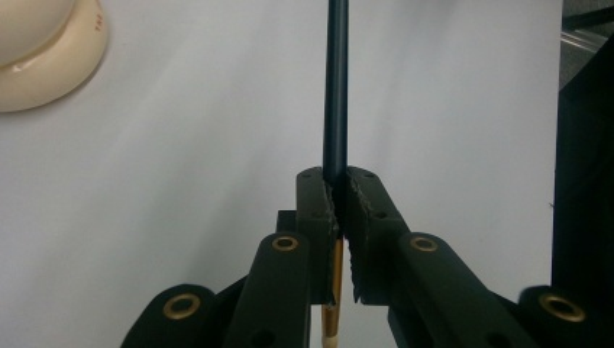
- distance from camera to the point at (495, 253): 7.5 in.
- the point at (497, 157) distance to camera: 8.3 in.
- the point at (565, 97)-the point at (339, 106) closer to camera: The point at (339, 106).
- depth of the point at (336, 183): 3.6 in.
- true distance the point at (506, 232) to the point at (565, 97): 10.2 in.
